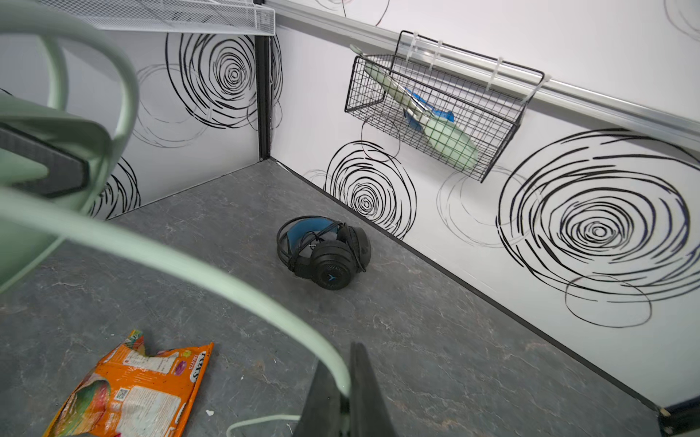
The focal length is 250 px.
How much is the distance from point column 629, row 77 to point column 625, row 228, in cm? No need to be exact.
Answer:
23 cm
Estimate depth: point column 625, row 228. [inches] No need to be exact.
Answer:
17 in
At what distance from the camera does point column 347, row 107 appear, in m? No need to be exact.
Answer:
0.45 m
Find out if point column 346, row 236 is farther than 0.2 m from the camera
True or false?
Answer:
True
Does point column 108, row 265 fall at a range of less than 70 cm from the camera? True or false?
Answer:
True
